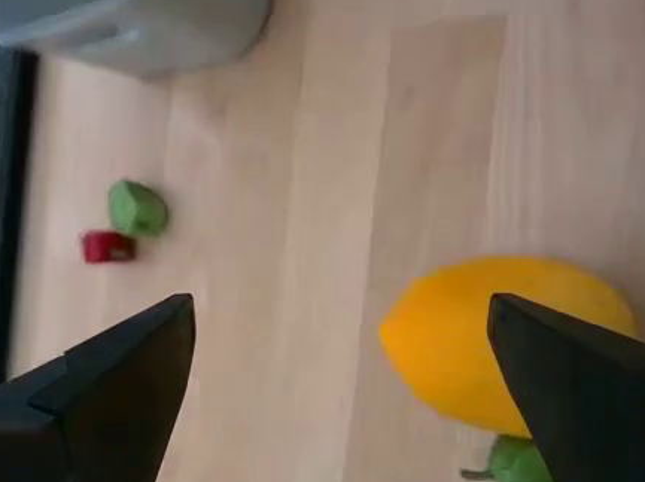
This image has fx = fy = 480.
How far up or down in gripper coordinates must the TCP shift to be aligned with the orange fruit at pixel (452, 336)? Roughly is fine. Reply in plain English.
The TCP, moving up or down in the gripper's frame to center on the orange fruit at pixel (452, 336), needs to go 2 cm down.
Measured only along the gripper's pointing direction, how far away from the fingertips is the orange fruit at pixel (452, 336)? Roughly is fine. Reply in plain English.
Only counting the approach direction, the orange fruit at pixel (452, 336) is forward of the fingertip plane by 3 cm.
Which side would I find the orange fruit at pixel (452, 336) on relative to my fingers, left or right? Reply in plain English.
Relative to the end effector, the orange fruit at pixel (452, 336) falls on the right.
